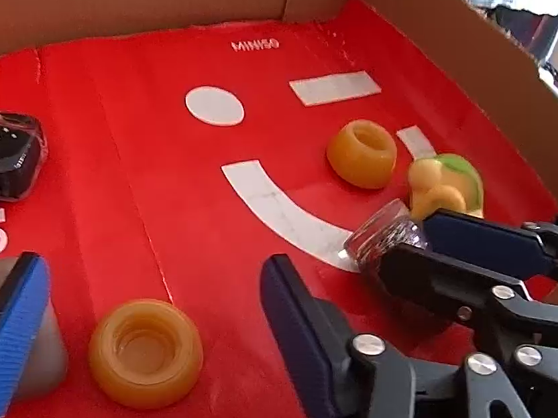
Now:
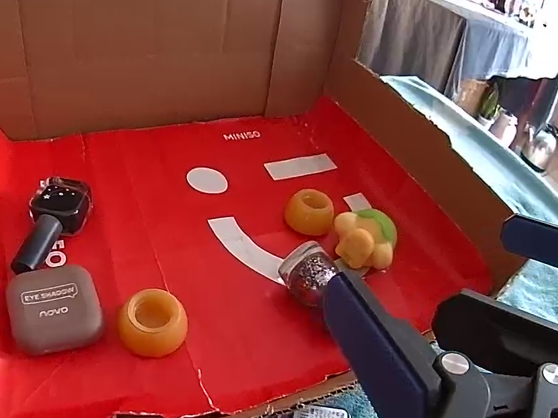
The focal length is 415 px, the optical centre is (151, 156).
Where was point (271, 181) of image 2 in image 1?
[302, 108]
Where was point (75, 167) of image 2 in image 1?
[25, 94]
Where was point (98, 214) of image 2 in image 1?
[56, 162]
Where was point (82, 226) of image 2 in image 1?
[30, 185]
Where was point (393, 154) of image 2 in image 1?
[454, 77]
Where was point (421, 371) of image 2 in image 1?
on the gripper
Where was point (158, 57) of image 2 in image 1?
out of view
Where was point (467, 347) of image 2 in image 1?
on the gripper
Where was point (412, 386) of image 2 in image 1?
on the gripper
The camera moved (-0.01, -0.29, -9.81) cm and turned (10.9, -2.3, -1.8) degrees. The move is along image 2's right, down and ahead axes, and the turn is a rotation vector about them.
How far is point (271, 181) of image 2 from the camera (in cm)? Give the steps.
Match in image 1: (302, 108)
Lens distortion: too large to triangulate
Depth ≈ 32.2 cm
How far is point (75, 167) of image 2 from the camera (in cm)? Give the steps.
Match in image 1: (25, 94)
Lens distortion: too large to triangulate
Depth ≈ 32.0 cm
